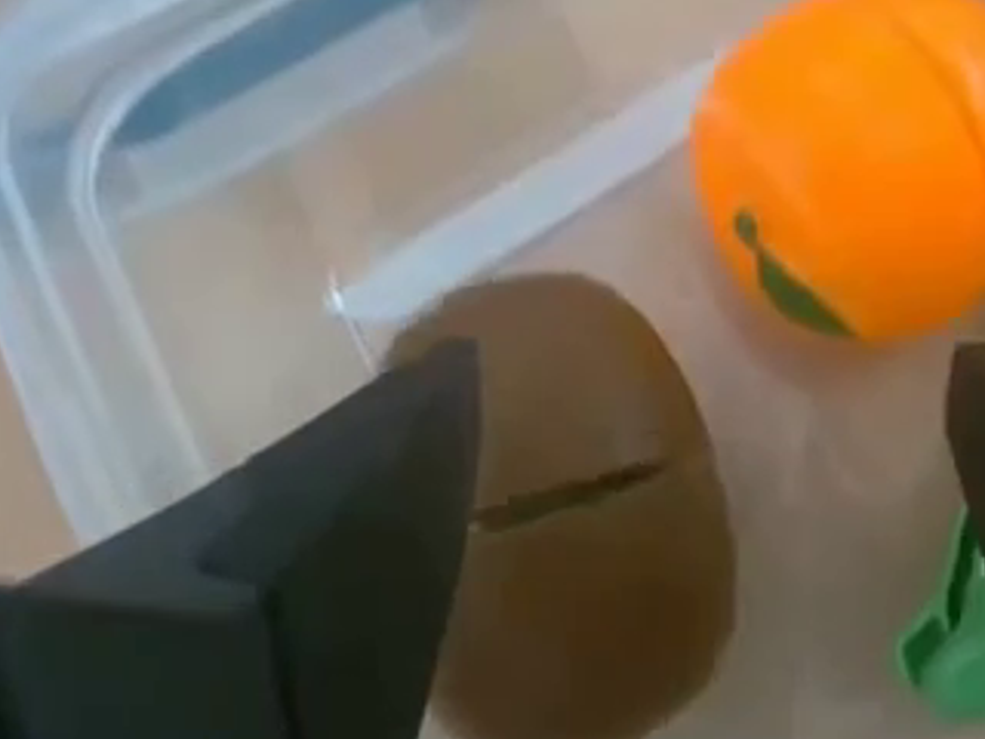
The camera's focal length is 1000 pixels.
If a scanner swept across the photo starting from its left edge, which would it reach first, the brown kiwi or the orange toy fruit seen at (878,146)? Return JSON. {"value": "the brown kiwi"}
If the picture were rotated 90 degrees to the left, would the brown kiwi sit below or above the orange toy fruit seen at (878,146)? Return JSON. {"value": "below"}
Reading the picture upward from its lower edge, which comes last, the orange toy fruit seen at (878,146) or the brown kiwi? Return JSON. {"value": "the orange toy fruit"}
